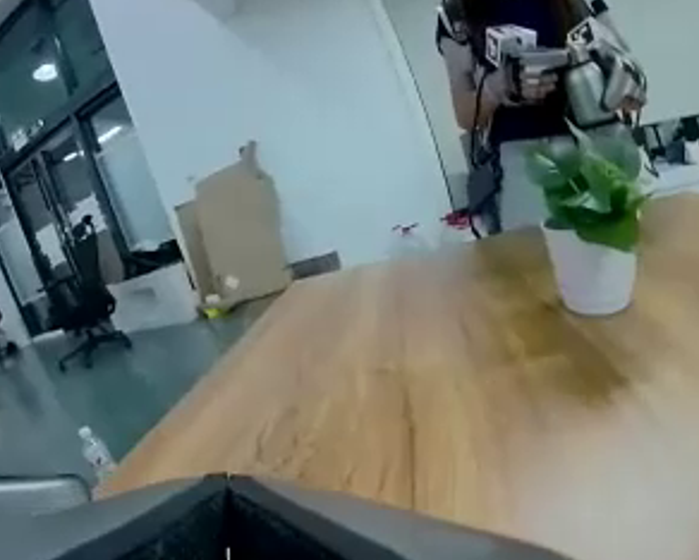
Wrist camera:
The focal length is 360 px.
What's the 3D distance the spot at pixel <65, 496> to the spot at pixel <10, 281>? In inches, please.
Approx. 231.7 in

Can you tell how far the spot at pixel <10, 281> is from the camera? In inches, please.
Approx. 145.3 in

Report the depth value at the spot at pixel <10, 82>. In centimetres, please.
Approx. 308.7 cm

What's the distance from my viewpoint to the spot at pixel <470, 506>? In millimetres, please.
Approx. 212 mm

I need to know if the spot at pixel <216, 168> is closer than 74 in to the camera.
No

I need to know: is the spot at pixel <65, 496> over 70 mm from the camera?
Yes

